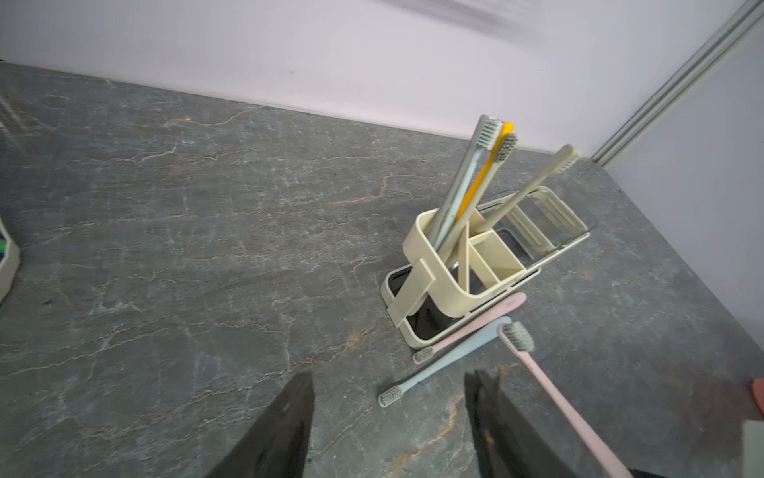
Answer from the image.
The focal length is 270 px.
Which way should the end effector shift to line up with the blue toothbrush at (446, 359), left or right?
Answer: Right
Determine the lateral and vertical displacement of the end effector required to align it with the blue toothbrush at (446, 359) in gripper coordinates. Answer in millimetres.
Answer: 63 mm right and 143 mm down
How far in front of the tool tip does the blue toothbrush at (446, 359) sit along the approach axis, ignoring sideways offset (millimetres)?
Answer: 130 mm
